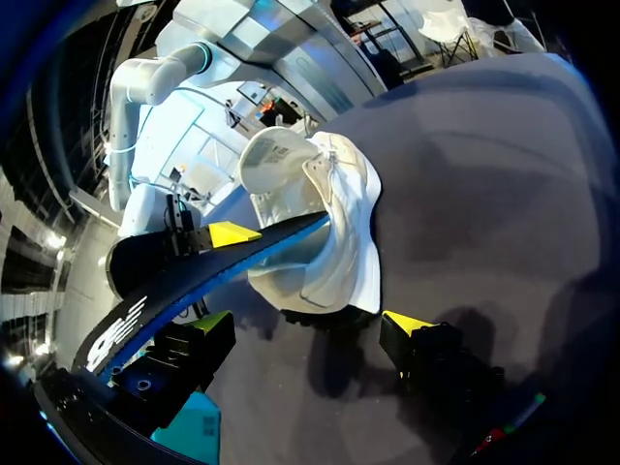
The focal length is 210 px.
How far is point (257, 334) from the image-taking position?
0.29 meters

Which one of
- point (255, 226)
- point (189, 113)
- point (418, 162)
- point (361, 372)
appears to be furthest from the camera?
point (189, 113)

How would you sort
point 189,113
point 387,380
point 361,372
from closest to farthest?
1. point 387,380
2. point 361,372
3. point 189,113

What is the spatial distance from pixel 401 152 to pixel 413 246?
14.7 centimetres

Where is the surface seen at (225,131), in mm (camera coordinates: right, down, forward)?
(-1316, -1683, 2751)

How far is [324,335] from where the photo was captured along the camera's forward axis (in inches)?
8.52

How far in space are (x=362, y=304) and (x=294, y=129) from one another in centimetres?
235.6

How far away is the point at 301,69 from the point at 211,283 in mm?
733

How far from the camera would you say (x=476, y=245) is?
0.14 meters

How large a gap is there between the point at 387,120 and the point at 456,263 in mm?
279

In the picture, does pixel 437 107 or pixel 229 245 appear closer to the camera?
pixel 229 245

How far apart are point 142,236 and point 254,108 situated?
2839 millimetres

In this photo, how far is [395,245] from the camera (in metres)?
0.21

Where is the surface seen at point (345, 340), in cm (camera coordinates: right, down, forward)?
(3.9, 11.0, 19.6)

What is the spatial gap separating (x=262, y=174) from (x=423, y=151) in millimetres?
211

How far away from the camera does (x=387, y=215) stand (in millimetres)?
230

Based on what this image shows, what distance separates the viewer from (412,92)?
0.29m

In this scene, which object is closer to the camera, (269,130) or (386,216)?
(269,130)

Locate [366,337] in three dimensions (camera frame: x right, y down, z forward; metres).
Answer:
(0.059, 0.101, 0.183)

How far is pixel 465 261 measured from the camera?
14.7 cm

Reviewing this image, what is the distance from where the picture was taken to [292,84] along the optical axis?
24.73 inches

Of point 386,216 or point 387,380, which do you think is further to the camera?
point 386,216

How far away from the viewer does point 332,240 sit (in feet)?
0.52
